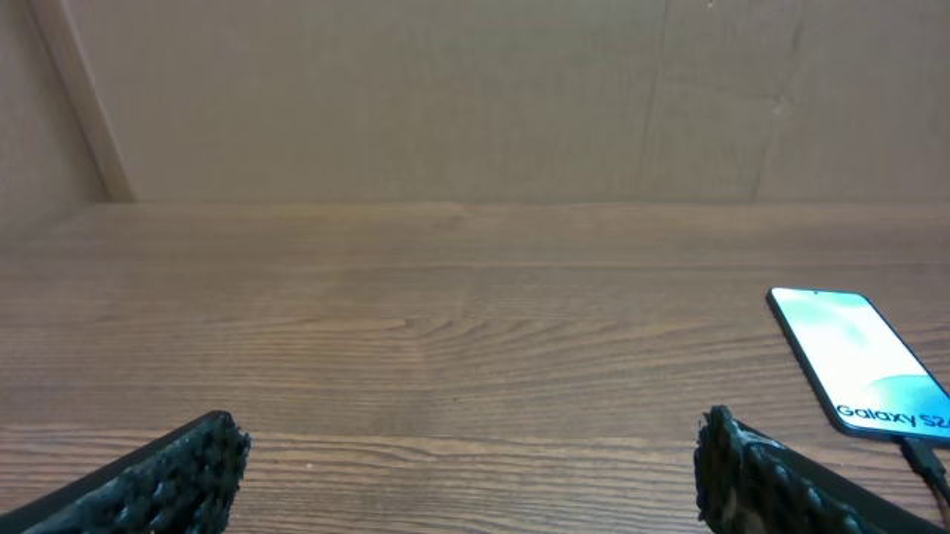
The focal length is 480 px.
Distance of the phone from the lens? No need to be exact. 312 mm
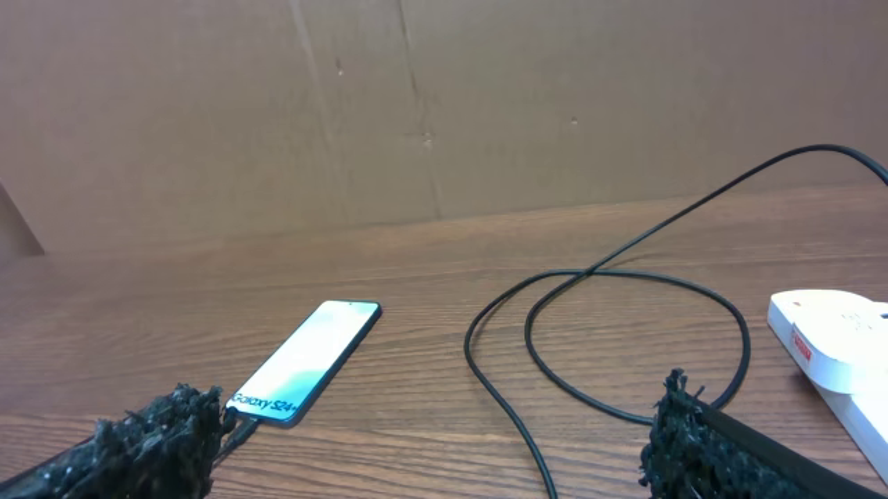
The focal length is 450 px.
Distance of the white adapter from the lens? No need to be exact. 272 mm
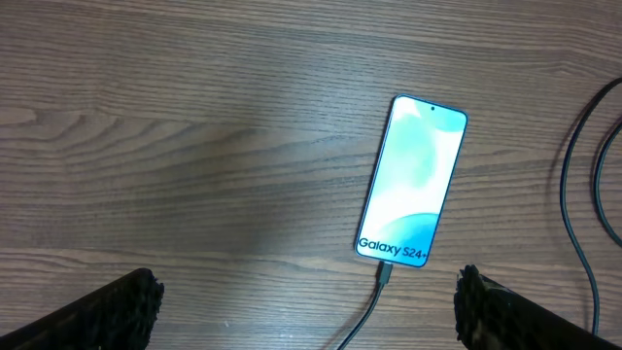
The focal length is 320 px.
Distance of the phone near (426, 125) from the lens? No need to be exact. 298 mm
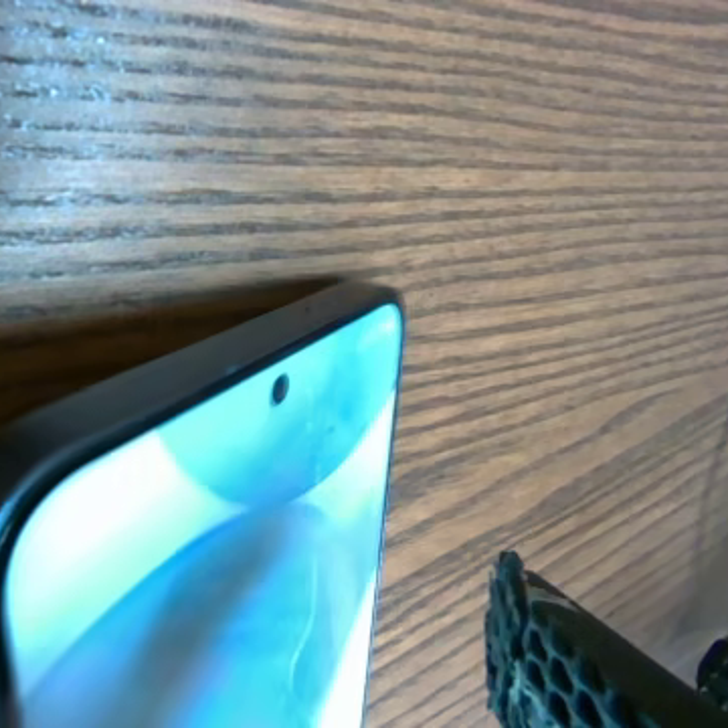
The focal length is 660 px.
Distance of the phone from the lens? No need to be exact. 70 mm
